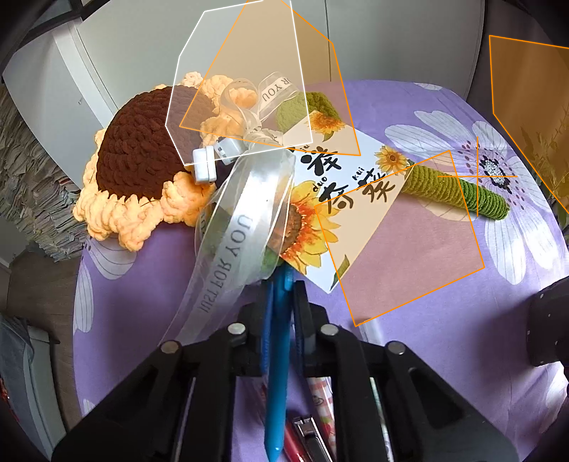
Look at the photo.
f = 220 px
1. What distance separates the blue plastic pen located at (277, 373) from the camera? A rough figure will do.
~9 centimetres.
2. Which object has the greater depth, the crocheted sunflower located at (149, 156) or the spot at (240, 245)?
The crocheted sunflower located at (149, 156).
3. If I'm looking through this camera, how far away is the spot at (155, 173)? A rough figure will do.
~13 centimetres.
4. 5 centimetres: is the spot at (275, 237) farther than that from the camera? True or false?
True.
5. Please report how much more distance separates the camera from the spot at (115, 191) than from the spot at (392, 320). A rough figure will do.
~2 centimetres.
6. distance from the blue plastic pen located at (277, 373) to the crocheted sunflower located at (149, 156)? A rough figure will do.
~16 centimetres.
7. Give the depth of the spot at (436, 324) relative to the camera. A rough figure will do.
~10 centimetres.
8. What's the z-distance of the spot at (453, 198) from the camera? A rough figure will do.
~13 centimetres.
